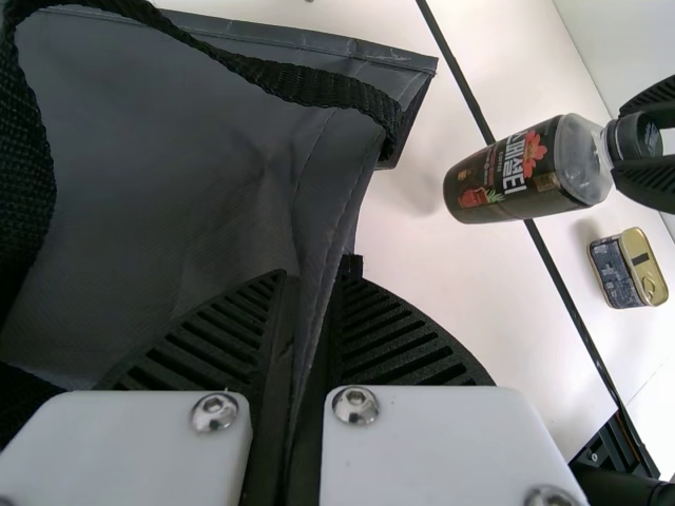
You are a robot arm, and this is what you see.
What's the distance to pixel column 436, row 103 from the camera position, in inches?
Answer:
19.1 in.
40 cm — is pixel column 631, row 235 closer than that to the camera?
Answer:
No.
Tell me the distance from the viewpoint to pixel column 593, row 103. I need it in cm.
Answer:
64.7 cm.
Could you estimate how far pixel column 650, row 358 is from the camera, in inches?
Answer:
21.6 in.
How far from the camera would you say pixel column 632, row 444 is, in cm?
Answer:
48.4 cm.
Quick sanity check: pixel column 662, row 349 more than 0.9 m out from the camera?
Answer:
No.
